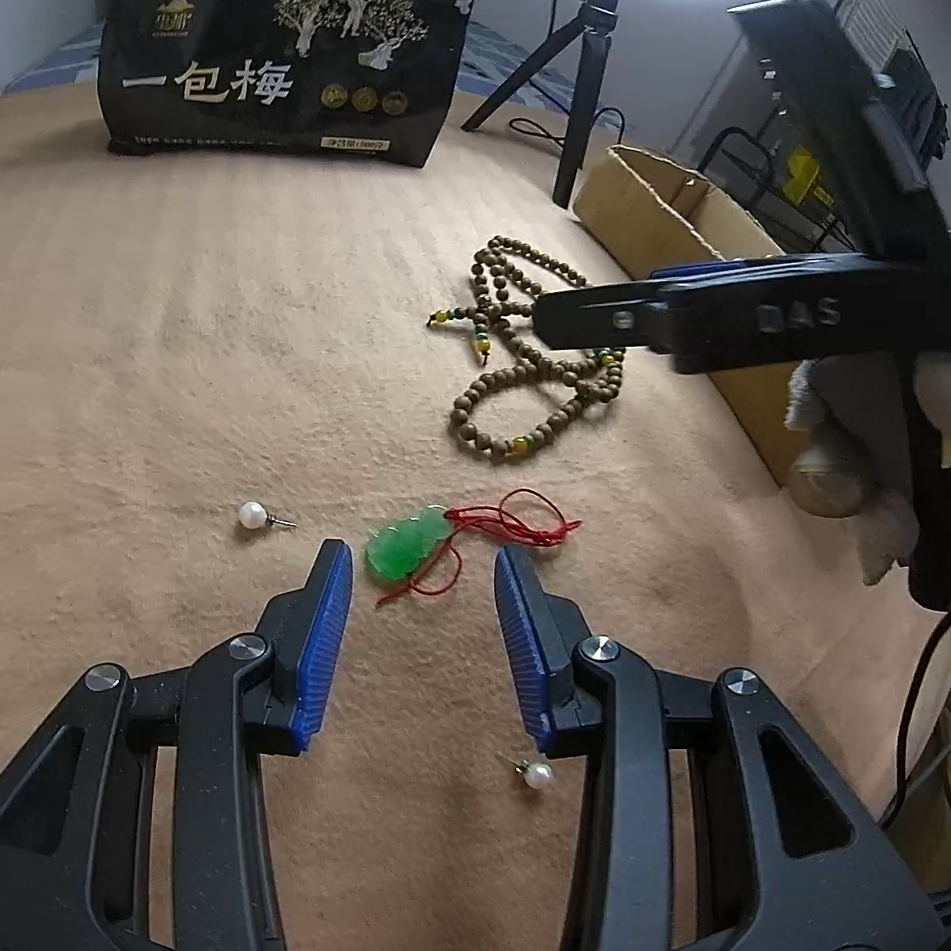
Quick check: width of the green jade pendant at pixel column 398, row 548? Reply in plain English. Close to 1.6 centimeters.
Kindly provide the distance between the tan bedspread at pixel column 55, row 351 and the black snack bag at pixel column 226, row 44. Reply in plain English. 21.7 centimeters or so.
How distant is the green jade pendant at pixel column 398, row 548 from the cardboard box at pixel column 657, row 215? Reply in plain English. Approximately 25.4 centimeters.
